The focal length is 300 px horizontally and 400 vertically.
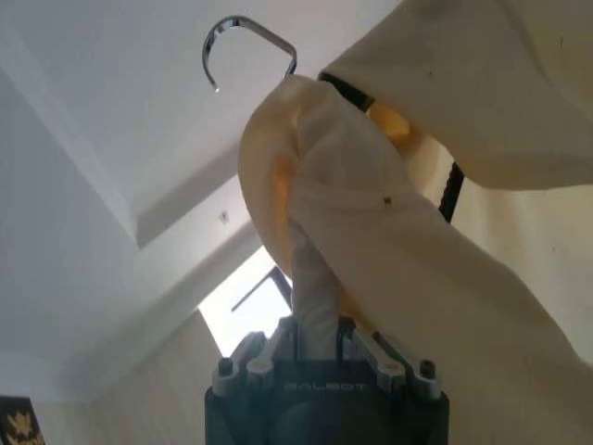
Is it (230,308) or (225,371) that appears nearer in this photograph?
(225,371)

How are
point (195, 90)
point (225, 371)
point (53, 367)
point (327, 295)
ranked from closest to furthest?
point (225, 371) < point (327, 295) < point (195, 90) < point (53, 367)

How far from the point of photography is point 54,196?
159.1 centimetres

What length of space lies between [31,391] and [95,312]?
1.763 feet

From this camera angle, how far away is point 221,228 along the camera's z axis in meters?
3.113

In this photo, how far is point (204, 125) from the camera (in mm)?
2255

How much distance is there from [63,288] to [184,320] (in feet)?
4.549

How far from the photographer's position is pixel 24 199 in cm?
148.7

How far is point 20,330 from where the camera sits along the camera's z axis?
6.554 ft

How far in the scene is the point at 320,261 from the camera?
0.182m

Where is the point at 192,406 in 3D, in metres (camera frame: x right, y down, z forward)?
(-1.103, 1.387, 3.056)

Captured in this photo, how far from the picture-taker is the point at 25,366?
2.173 meters

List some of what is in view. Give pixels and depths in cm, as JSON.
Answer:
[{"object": "clothes", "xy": [371, 214], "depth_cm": 18.3}]

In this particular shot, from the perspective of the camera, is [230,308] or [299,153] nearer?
[299,153]

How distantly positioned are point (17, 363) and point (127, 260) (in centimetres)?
86.2

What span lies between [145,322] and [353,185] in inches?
135.62

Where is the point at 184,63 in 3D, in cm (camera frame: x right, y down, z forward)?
(-70.5, -74.3, 183.1)

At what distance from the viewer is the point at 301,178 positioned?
0.188 metres
